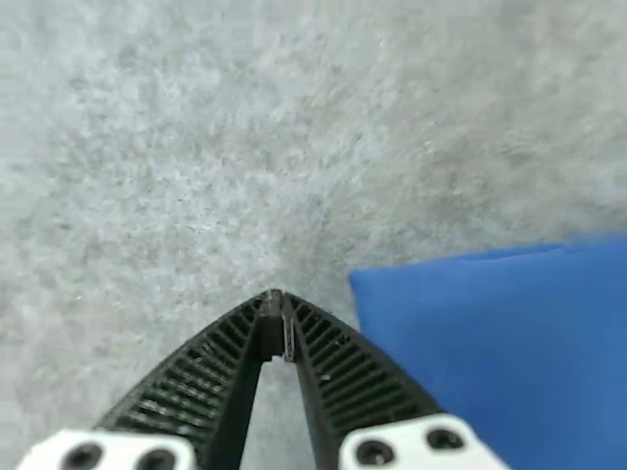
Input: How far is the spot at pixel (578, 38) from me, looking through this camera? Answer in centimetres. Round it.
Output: About 15 cm from the camera.
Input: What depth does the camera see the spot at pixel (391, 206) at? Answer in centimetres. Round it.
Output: I'd say 15 cm.
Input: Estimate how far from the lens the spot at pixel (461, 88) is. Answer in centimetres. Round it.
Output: About 15 cm.
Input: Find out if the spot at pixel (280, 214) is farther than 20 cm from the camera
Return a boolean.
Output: false
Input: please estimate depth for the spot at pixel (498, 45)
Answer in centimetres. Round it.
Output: I'd estimate 15 cm.
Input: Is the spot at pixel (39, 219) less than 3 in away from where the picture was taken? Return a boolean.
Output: false
